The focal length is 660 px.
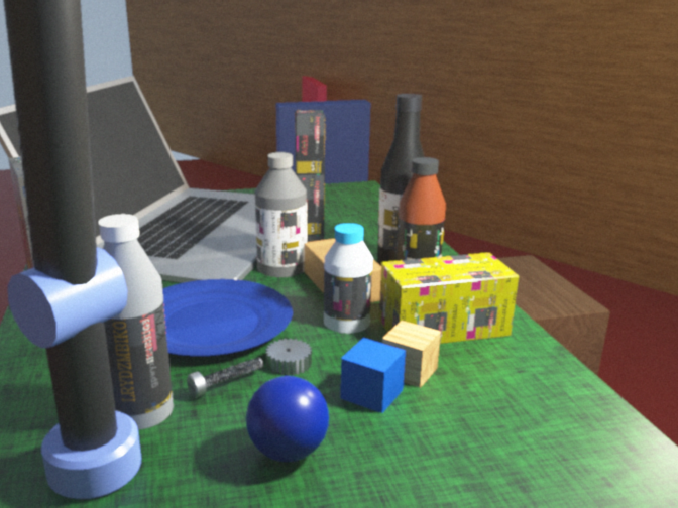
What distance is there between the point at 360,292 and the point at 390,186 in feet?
0.554

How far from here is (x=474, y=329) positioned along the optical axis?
0.718 meters

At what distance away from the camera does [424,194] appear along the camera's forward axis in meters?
0.760

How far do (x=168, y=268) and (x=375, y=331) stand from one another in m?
0.295

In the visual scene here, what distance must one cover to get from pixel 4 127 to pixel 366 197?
23.76 inches

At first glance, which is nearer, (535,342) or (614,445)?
(614,445)

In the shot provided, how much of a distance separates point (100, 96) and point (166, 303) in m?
0.446

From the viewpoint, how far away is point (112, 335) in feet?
1.736

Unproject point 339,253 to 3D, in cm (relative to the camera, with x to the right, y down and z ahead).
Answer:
(0.1, -0.1, 70.6)

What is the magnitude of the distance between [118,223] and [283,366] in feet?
0.730

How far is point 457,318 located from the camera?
0.707m

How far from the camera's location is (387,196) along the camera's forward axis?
0.830 meters

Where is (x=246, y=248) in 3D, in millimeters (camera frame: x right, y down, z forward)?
(-129, -8, 924)

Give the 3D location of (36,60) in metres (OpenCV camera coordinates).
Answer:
(-0.172, -0.110, 0.369)

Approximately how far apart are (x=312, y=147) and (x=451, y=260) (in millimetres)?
278

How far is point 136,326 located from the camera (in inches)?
20.84

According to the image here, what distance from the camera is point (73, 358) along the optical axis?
0.455m

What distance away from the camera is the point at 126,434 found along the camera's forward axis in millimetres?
504

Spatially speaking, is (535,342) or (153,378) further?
(535,342)

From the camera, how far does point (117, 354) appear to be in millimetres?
535
